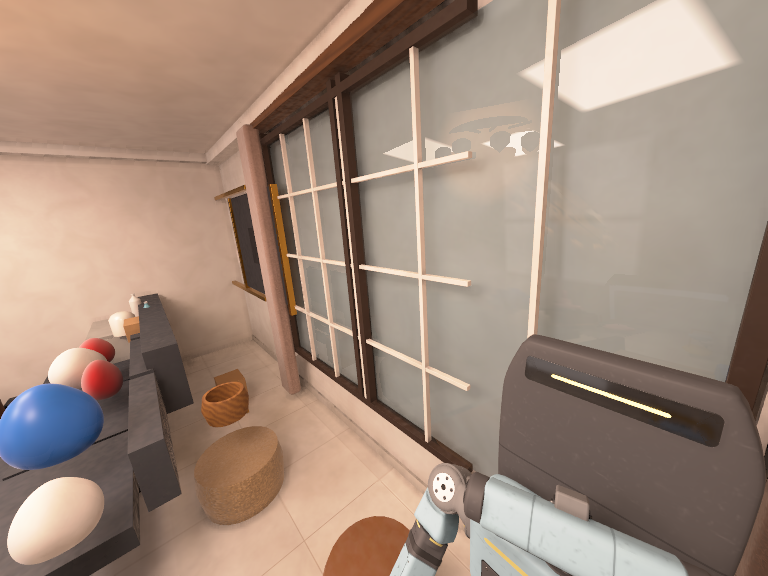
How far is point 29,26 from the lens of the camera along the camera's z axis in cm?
137.0

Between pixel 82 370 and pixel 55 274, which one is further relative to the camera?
pixel 55 274

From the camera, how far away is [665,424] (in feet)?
1.717

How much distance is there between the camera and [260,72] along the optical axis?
194.7 cm

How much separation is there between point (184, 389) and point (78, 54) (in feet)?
7.397

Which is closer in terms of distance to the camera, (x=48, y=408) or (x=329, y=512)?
(x=48, y=408)

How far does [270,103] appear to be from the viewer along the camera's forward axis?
86.60 inches

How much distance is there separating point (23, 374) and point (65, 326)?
0.639m

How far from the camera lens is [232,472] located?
77.60 inches

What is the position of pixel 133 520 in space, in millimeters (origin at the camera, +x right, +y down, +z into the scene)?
(-1274, 1183, 1457)

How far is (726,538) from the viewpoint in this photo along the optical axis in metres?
0.482

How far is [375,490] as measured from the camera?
211.2 centimetres

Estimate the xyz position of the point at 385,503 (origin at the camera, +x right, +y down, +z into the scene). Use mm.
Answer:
(11, 1514, 2012)

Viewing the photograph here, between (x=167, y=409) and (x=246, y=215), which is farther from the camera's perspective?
(x=246, y=215)

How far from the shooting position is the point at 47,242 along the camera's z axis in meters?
3.300

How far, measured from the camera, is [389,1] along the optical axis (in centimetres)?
118.9

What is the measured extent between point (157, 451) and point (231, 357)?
3.193m

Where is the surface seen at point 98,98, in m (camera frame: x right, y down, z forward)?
(-2.146, -1.425, 2.153)

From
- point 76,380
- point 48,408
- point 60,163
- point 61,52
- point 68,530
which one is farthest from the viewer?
point 60,163

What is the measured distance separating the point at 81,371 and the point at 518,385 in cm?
305.5

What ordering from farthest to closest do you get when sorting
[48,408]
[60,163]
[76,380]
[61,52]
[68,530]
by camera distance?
1. [60,163]
2. [76,380]
3. [61,52]
4. [48,408]
5. [68,530]

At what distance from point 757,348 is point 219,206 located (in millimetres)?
5195

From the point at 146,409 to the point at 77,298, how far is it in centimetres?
307.4
